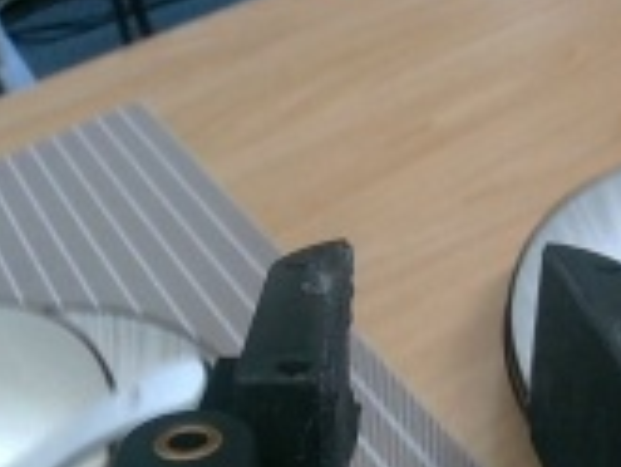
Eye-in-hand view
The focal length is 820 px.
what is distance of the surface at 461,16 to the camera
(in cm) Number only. 48.4
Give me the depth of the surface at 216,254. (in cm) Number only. 35.8
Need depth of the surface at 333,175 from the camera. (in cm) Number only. 38.9
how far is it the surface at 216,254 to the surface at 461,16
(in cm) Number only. 22.6
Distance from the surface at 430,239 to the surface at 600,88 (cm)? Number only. 13.7
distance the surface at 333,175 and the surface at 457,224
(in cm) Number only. 6.9
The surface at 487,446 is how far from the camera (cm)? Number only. 26.4
